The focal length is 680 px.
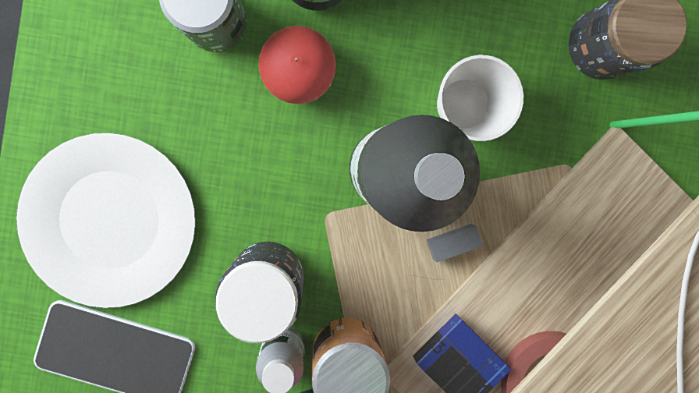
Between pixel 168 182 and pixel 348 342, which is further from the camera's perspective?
pixel 168 182

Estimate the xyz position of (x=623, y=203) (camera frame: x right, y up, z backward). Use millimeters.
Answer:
(301, -8, -748)

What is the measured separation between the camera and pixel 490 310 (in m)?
0.748

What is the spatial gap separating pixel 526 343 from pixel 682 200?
0.769ft

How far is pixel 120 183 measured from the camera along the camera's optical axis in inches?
28.56

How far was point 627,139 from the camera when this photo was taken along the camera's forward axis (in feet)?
2.440

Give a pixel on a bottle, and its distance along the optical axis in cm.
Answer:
(416, 172), 43.5 cm

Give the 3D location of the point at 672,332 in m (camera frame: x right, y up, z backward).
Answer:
(0.225, -0.095, -0.474)

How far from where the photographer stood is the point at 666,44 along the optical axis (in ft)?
2.085

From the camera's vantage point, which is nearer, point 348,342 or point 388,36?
point 348,342

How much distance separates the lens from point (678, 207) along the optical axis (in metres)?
0.751

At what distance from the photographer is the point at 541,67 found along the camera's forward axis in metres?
0.744

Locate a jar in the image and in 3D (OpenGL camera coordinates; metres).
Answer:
[626, 37], at (0.258, 0.148, -0.633)

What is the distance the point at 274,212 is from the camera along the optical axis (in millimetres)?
739

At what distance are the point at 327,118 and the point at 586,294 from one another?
34.4 centimetres

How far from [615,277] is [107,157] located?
56.6cm

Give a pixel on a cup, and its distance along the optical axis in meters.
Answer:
[480, 97], 0.739 meters

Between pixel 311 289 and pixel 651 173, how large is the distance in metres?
0.394

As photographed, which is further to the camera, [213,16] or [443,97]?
[443,97]

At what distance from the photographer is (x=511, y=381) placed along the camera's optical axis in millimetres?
729
